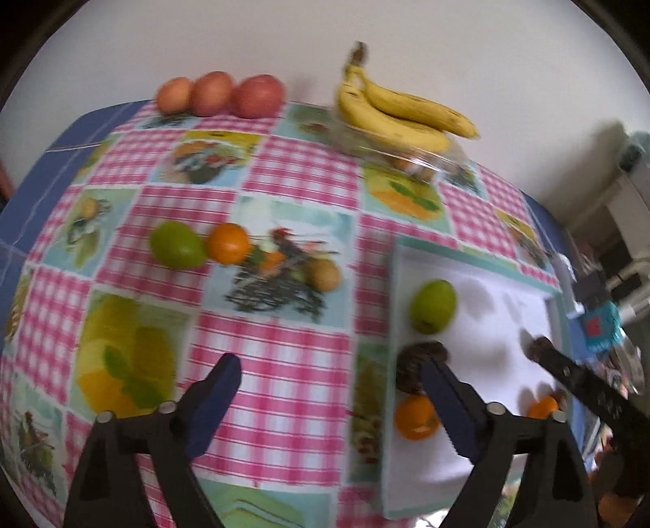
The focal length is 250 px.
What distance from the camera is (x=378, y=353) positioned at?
0.193 meters

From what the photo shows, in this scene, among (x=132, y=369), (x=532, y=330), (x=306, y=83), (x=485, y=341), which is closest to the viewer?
(x=132, y=369)

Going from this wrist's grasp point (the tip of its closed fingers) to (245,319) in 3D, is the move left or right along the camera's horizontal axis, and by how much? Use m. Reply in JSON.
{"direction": "left", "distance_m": 0.063}

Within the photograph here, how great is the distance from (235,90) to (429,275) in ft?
1.187

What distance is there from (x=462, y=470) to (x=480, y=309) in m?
0.167

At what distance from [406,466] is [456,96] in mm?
512

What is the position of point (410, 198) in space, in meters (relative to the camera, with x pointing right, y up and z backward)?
(0.097, 0.105, -0.276)

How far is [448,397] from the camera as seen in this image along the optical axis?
0.085m

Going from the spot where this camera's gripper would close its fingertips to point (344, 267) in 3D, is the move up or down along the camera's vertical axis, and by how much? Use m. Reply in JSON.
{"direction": "up", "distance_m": 0.051}

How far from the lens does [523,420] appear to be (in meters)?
0.058

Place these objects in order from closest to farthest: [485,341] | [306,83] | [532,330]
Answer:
[485,341] → [532,330] → [306,83]

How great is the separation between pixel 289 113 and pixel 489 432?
434mm

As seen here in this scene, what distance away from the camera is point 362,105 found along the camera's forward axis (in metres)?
0.225

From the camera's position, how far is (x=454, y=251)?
221 mm

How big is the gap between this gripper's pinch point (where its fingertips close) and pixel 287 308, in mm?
73

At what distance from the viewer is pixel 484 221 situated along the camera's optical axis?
0.974 feet

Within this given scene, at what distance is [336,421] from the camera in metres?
0.164

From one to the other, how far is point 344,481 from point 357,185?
0.286m

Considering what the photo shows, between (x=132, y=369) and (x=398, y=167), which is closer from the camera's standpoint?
(x=132, y=369)

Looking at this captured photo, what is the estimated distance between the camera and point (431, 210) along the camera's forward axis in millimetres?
274

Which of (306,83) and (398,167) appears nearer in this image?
(398,167)

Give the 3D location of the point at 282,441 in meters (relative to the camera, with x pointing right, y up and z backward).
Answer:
(-0.033, -0.110, -0.150)

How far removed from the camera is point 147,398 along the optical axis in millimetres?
136

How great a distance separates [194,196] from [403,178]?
252 mm

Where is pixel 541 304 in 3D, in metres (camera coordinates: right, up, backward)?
(0.306, -0.026, -0.263)

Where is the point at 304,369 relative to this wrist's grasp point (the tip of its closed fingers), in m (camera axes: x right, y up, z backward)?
(-0.018, -0.027, -0.045)
